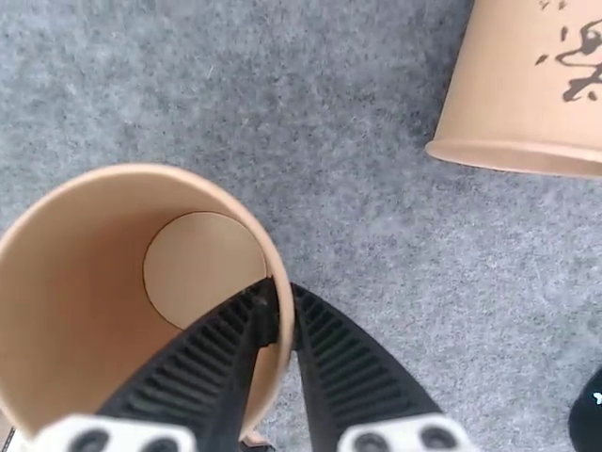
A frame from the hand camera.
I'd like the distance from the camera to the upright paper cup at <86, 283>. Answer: 0.153 metres
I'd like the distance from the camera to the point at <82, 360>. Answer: 0.144 metres
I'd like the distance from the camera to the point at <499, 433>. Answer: 0.253 metres
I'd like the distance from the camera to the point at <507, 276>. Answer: 0.223 metres
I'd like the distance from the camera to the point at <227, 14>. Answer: 0.176 metres
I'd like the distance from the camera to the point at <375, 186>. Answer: 0.200 metres
